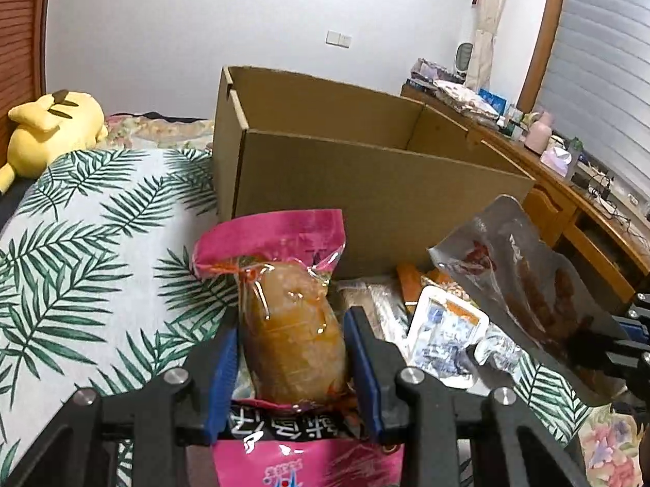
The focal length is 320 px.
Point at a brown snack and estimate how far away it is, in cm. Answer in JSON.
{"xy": [292, 336], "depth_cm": 9.4}
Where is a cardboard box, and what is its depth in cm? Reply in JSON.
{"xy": [298, 141], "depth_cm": 17.6}
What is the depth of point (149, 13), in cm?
138.1
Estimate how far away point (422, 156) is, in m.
0.204
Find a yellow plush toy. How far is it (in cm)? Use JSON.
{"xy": [60, 122], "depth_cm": 67.8}
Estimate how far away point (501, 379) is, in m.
0.208
